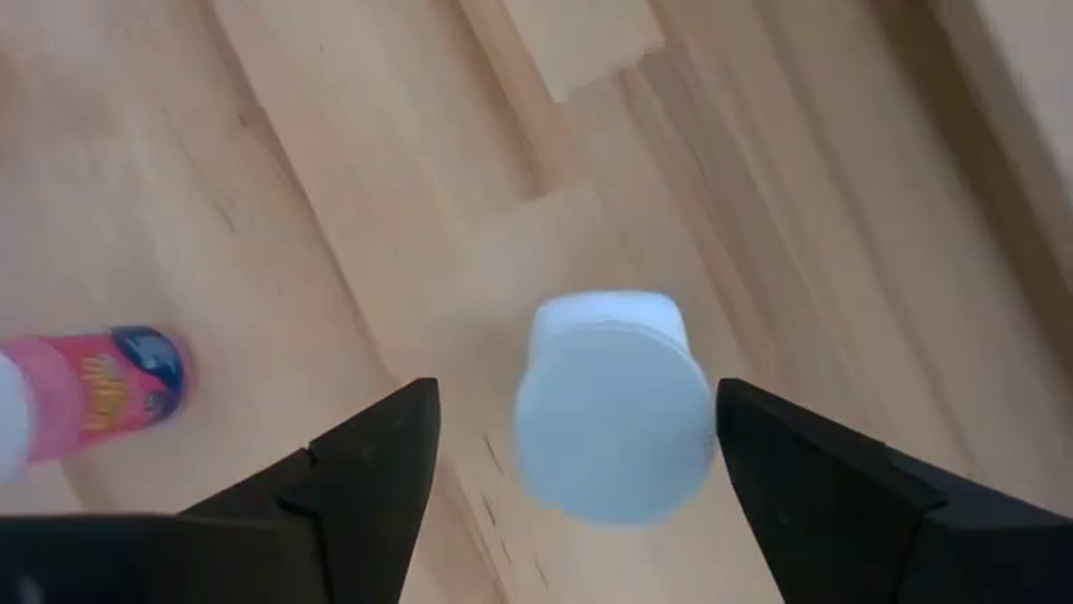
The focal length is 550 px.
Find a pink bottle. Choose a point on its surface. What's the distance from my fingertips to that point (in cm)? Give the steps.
Where the fingertips would meet: at (584, 397), depth ≈ 10.9 cm
Pink bottle: at (94, 385), depth ≈ 16.3 cm
Ahead = object depth − fingertip depth = 16.3 − 10.9 = 5.4 cm
Right of the fingertips ≈ -14.2 cm
Down from the fingertips ≈ 0.6 cm
Straight-line distance = √(ahead² + right² + down²) = √(5.4² + (-14.2)² + 0.6²) = 15.2 cm
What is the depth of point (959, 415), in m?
0.176
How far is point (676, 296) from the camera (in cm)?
18.5
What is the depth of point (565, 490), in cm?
10.5
